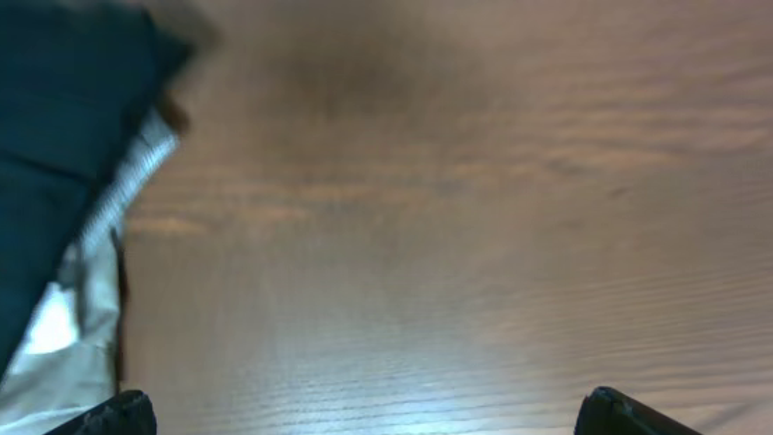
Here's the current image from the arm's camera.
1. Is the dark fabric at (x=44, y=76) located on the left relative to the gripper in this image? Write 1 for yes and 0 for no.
1
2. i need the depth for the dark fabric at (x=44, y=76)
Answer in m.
0.22
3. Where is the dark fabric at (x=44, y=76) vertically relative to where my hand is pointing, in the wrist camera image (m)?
up: 0.05
